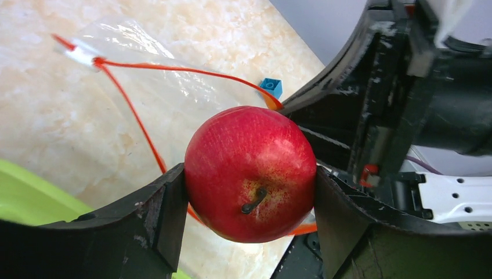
| the red apple near <250, 159> span across (cm) | 6.7 |
